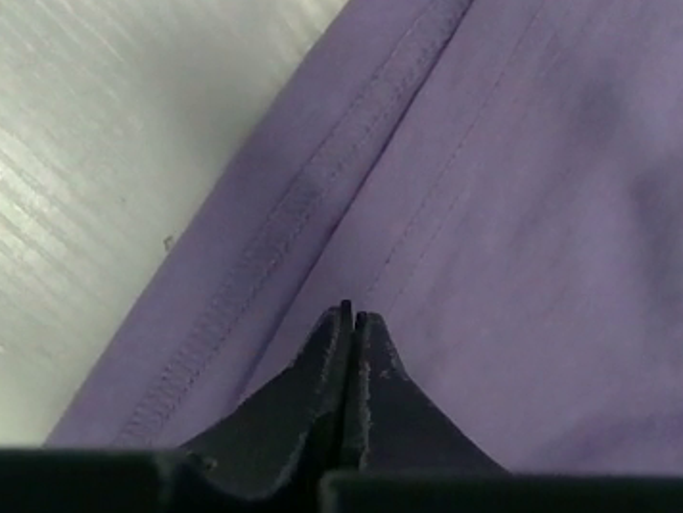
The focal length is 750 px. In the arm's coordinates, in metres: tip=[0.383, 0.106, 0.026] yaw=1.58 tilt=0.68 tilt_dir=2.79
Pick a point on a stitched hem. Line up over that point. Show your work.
Stitched hem: pixel (332, 156)
Going straight down, the gripper lands at: (346, 309)
Offset right in the image ≈ -0.003 m
Offset up in the image ≈ 0.032 m
Image right, in the arm's axes = (cos(yaw), sin(yaw)) = (cos(1.58), sin(1.58)) = (-0.009, 1.000)
Image up, in the arm's axes = (-sin(yaw), cos(yaw)) = (-1.000, -0.009)
Move = offset right × image right + offset up × image up = -0.003 × (-0.009, 1.000) + 0.032 × (-1.000, -0.009) = (-0.032, -0.003) m
Goal = tip + move = (0.383, 0.106) + (-0.032, -0.003) = (0.351, 0.103) m
Distance to move = √((-0.032)² + (-0.003)²) = 0.032 m
Lined up to begin with (within 0.02 m)? 0.032 ≥ 0.02, so no
